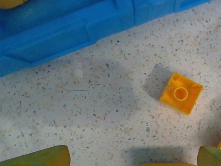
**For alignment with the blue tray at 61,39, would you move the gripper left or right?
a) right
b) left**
b) left

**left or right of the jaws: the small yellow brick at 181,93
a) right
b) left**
a) right

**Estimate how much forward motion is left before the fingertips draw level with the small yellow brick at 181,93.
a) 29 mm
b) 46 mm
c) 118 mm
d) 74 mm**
d) 74 mm

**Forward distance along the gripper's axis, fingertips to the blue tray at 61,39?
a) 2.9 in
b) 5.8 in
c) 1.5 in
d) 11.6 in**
a) 2.9 in

